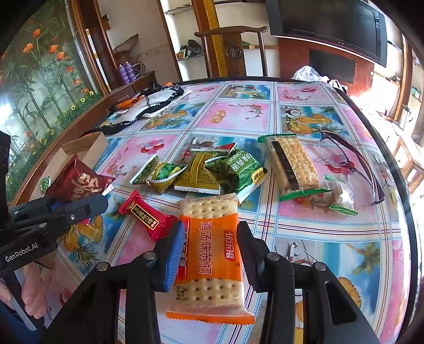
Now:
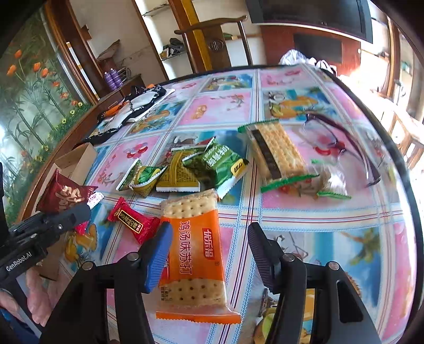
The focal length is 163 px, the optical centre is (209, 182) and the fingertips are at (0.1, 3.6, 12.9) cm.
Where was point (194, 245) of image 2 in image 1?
[215, 245]
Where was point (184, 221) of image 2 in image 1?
[205, 221]
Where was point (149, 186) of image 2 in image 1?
[167, 183]
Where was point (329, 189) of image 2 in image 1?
[340, 204]
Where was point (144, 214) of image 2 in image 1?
[159, 211]
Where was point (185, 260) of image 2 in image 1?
[205, 260]
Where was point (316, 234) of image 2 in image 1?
[325, 244]
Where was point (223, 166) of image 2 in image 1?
[245, 172]
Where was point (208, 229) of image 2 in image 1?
[229, 231]
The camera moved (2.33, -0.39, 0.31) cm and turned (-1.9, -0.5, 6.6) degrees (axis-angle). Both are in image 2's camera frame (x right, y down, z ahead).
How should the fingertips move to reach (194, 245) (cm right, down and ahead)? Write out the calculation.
Match in image 1: (215, 245)
Lens distortion: small
With the camera's turn undone = (215, 245) rotated by (1.9, 0.5, -6.6) degrees = (223, 238)
Disparity in x = 223 - 194 = 29 px
Pixels from centre = 223 - 209 = 14 px
Depth = (focal length · move right - pixels from centre · move ahead) / disparity = (163 · 2.33 - 14 · 0.31) / 29 = (379.79 - 4.34) / 29 = 375.45 / 29 = 12.9 cm
Right of the camera ≈ -1.2 cm
Down from the camera ≈ 5.3 cm
From the fingertips = (right, down, depth) - fingertips = (-1.2, 5.3, 12.9) - (0.1, 3.6, 12.9) = (-1.3, 1.7, 0.0) cm
Would the fingertips close on that exact spot? maybe
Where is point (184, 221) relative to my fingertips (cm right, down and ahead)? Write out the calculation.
Match in image 1: (205, 221)
Lens distortion: small
With the camera's turn undone = (205, 221) rotated by (1.9, 0.5, -6.6) degrees = (211, 215)
Disparity in x = 211 - 184 = 27 px
Pixels from centre = 211 - 209 = 2 px
Depth = (focal length · move right - pixels from centre · move ahead) / disparity = (163 · 2.33 - 2 · 0.31) / 27 = (379.79 - 0.62) / 27 = 379.17 / 27 = 14.0 cm
Right of the camera = (x - centre x) · depth / focal length = (184 - 209) · 14.0 / 163 = -2.1 cm
Down from the camera = (y - centre y) · depth / focal length = (221 - 182) · 14.0 / 163 = 3.3 cm
From the fingertips = (right, down, depth) - fingertips = (-2.1, 3.3, 14.0) - (0.1, 3.6, 12.9) = (-2.2, -0.3, 1.1) cm
Would the fingertips close on that exact spot? maybe
